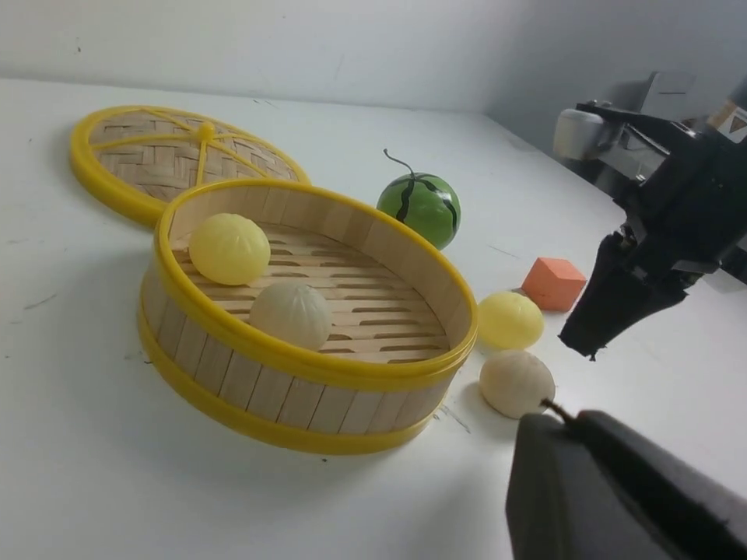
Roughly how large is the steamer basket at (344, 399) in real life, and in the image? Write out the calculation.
Real size ≈ 19.1 cm
Opposite edges: (153, 261), (452, 376)
Apparent size = √((452 − 153)² + (376 − 261)²) = 320 px
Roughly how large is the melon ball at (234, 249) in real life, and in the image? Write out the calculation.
Real size ≈ 5.4 cm
Opposite edges: (188, 249), (269, 249)
Apparent size = 269 − 188 = 81 px
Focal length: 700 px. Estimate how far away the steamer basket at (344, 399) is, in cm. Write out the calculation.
Depth = focal length × real size ÷ apparent size = 700 × 19.1 ÷ 320 = 41.8 cm
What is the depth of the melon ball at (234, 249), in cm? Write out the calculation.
Depth = focal length × real size ÷ apparent size = 700 × 5.4 ÷ 81 = 46.7 cm
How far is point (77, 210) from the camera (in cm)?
54.4
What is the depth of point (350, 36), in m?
0.900
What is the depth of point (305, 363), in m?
0.373
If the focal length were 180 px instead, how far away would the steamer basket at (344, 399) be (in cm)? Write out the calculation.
Depth = focal length × real size ÷ apparent size = 180 × 19.1 ÷ 320 = 10.7 cm
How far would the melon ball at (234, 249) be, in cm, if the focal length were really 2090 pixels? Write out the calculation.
Depth = focal length × real size ÷ apparent size = 2090 × 5.4 ÷ 81 = 139.3 cm
